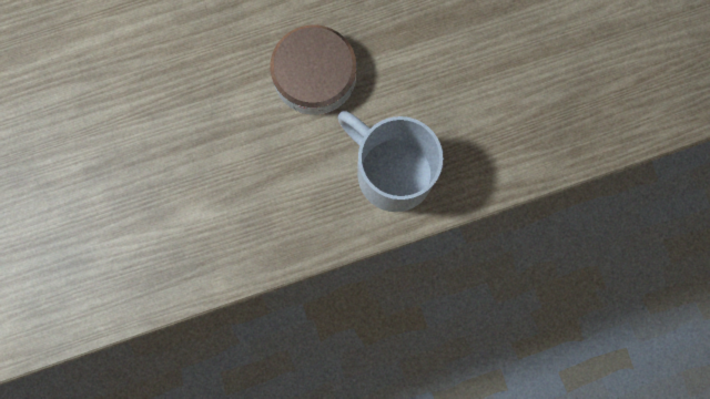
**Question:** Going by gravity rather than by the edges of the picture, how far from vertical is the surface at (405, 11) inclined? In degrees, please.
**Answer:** 90°

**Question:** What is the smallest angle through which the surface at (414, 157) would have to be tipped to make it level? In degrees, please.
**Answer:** 0°

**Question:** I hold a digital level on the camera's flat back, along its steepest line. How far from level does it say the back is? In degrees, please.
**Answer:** 9°

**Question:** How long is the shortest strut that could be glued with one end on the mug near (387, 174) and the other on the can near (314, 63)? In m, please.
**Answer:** 0.019 m

